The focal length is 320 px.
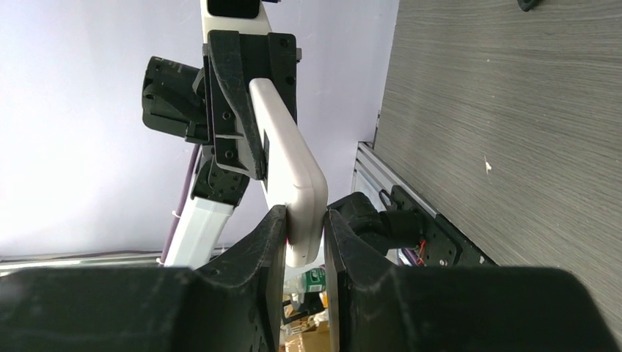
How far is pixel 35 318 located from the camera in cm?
3.1

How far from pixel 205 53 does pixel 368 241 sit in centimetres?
32.7

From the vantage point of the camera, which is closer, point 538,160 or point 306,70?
point 538,160

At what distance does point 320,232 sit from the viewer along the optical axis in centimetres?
14.3

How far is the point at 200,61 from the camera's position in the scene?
0.626m

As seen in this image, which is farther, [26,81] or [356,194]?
[26,81]

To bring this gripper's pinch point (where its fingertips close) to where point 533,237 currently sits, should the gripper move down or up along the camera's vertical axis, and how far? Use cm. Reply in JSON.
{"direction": "down", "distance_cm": 4.5}

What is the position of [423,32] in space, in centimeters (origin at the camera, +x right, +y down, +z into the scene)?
(18.0, -23.5, 51.3)

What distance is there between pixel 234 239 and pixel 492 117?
0.650 metres

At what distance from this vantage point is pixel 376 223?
0.459 metres

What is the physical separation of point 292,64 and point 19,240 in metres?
0.828

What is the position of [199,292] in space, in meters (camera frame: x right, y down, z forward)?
(-0.014, 0.015, 0.040)

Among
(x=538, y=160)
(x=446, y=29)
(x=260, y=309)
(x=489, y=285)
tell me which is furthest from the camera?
(x=446, y=29)

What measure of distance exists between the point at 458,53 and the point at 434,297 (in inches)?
18.80

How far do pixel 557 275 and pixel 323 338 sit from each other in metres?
3.235

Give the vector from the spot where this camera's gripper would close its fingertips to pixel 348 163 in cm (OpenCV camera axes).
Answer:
(9.4, -5.0, 65.6)

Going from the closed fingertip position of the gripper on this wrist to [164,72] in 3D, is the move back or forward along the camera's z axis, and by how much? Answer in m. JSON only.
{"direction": "forward", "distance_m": 0.150}

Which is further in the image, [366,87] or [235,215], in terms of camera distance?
[235,215]

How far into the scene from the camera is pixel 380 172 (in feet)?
2.211

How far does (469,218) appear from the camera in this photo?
0.415 metres

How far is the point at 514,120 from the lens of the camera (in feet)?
1.130

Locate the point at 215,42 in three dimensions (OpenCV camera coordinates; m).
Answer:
(-0.070, -0.096, 0.225)

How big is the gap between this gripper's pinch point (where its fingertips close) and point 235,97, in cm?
10.7

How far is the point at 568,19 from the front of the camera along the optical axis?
0.940ft

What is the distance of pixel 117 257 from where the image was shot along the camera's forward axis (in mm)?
767

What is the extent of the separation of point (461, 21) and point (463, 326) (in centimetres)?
48.9

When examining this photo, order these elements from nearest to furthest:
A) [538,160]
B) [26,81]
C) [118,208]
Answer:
[538,160] < [26,81] < [118,208]
